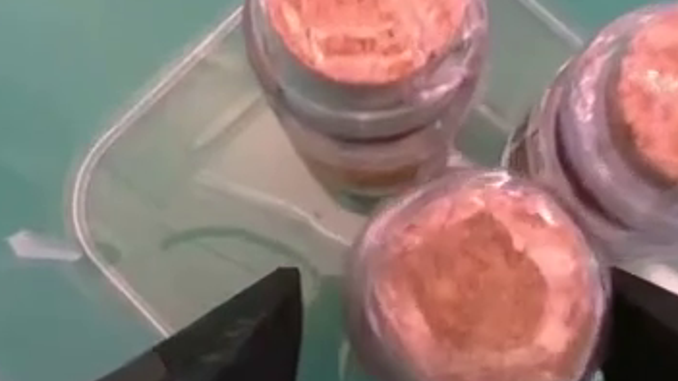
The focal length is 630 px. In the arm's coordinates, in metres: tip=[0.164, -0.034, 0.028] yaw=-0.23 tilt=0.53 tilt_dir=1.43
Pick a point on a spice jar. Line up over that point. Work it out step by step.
Spice jar: pixel (480, 287)
Where the gripper would land: (458, 292)
Offset right in the image ≈ 0.002 m
Offset up in the image ≈ 0.000 m
Image right, in the arm's axes = (cos(yaw), sin(yaw)) = (cos(-0.23), sin(-0.23)) = (0.974, -0.228)
Image up, in the arm's axes = (-sin(yaw), cos(yaw)) = (0.228, 0.974)
Move = offset right × image right + offset up × image up = 0.002 × (0.974, -0.228) + 0.000 × (0.228, 0.974) = (0.002, 0.000) m
Goal = tip + move = (0.164, -0.034) + (0.002, 0.000) = (0.166, -0.034) m
Length of the move = √(0.002² + 0.000²) = 0.002 m
Already lined up (within 0.02 m)? 0.002 < 0.02, so yes
